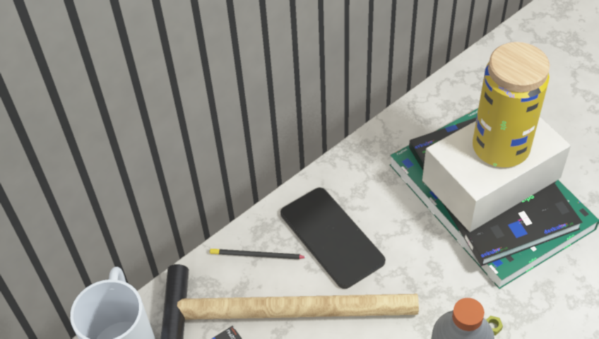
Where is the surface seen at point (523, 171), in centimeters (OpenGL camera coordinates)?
(26.5, -0.3, -108.1)

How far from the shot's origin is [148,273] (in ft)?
4.633

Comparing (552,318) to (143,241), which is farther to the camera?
(143,241)

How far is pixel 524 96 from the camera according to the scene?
0.981 m

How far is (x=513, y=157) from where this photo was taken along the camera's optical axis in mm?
1065

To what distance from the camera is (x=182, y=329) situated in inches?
42.08

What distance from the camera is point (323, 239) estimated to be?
3.771 ft

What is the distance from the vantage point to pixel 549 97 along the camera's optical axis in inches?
50.76

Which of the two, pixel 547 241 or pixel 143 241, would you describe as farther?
pixel 143 241

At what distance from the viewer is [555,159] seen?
1105mm

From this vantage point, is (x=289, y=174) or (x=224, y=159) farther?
(x=289, y=174)

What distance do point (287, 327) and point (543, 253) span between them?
0.323 meters

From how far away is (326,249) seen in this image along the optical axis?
1.140 m

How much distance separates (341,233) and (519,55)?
0.321m

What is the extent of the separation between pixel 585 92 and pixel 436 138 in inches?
9.92

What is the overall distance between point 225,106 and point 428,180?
0.319 meters

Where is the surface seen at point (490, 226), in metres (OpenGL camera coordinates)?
(0.234, -0.070, -1.116)

